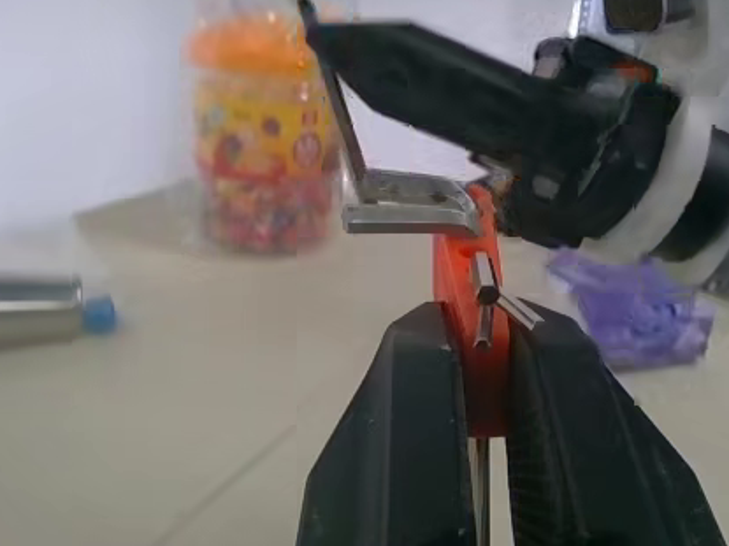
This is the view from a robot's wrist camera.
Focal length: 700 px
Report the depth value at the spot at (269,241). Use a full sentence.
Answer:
The camera sees the spot at (269,241) at a depth of 66.5 cm.
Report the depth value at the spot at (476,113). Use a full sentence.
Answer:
The camera sees the spot at (476,113) at a depth of 19.5 cm.
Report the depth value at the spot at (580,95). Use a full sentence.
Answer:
The camera sees the spot at (580,95) at a depth of 19.8 cm.
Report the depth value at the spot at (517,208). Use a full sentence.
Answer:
The camera sees the spot at (517,208) at a depth of 21.3 cm.
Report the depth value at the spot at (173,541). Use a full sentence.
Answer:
The camera sees the spot at (173,541) at a depth of 35.2 cm.
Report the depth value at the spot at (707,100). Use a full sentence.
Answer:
The camera sees the spot at (707,100) at a depth of 20.6 cm.
